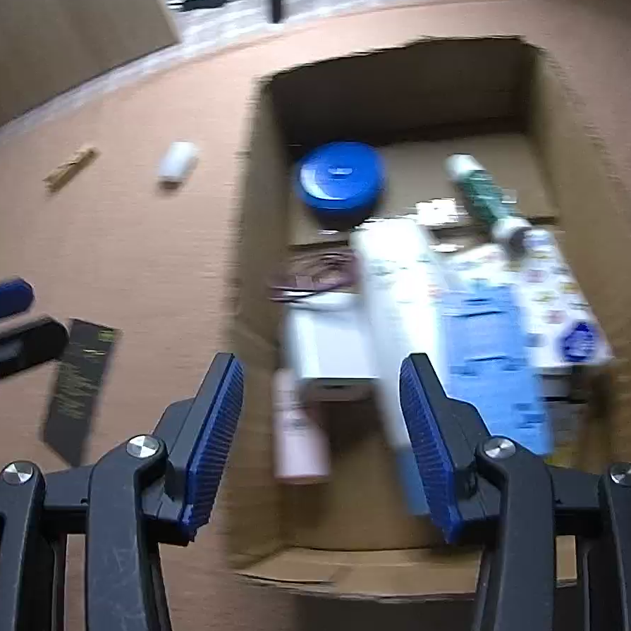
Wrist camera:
Prompt: Can I get the width of the blue lid?
A) 0.100 meters
B) 0.051 meters
Response: B

Prompt: Which of the cardboard box and the blue lid is the camera farther from?
A) the cardboard box
B) the blue lid
Response: B

